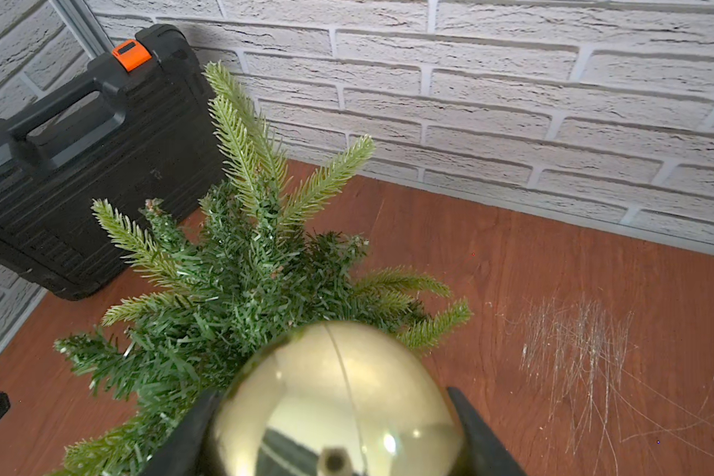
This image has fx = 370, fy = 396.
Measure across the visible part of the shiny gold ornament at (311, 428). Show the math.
Real span ≈ 4.9 cm
Opposite edges: (211, 428), (461, 428)
Span in pixels = 461 - 211 = 250 px
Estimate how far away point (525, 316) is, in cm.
49.9
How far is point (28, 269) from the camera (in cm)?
52.8
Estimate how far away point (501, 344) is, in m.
0.486
